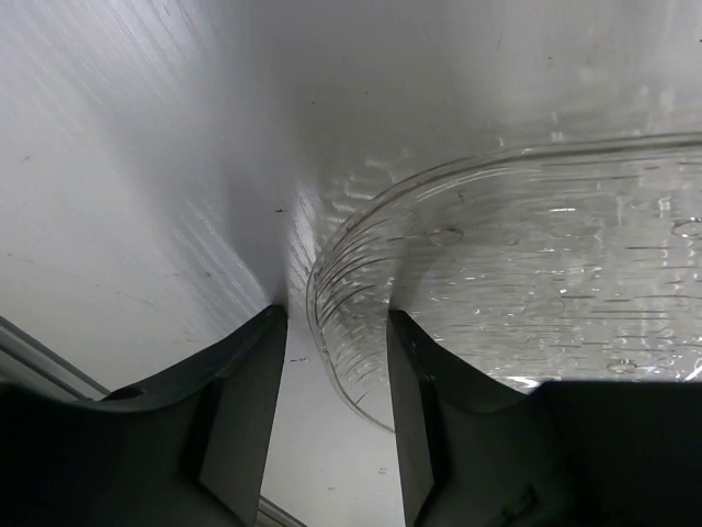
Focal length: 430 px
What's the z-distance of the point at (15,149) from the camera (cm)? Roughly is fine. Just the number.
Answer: 11
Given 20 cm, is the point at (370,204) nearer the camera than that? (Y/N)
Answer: Y
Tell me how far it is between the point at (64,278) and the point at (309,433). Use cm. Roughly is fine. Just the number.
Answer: 13
